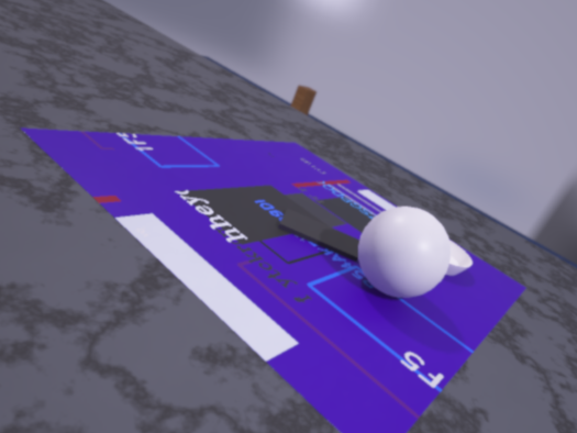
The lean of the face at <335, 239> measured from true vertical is 90 degrees.
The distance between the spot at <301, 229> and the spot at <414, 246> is 90 millimeters.
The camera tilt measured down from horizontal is 23 degrees.
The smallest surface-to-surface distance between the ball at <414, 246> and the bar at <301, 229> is 10 millimeters.
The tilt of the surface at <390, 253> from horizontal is 79 degrees.
